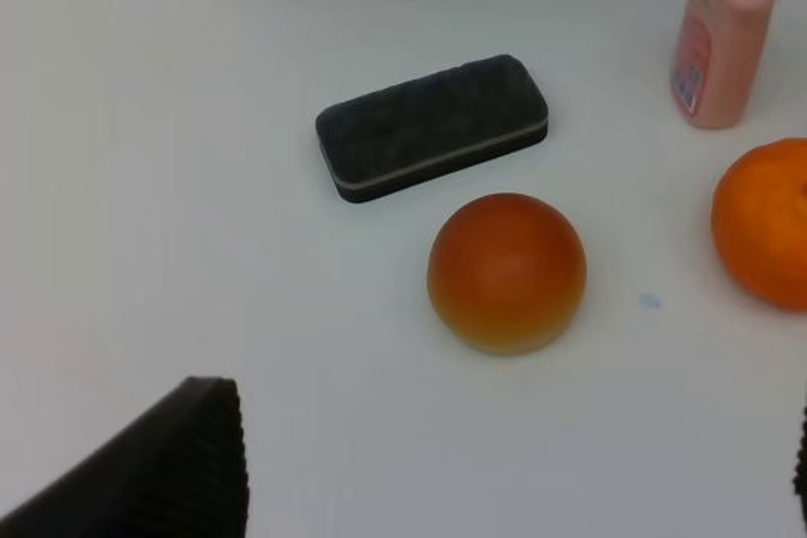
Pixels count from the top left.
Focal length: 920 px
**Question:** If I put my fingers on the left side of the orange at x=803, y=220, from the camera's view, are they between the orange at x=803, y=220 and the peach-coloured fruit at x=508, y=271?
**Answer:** Yes

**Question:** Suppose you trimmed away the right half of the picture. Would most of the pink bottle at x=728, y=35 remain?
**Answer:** No

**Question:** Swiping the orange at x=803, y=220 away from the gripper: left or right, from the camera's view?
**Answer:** Right

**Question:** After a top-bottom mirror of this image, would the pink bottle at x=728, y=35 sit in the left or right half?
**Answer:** Right

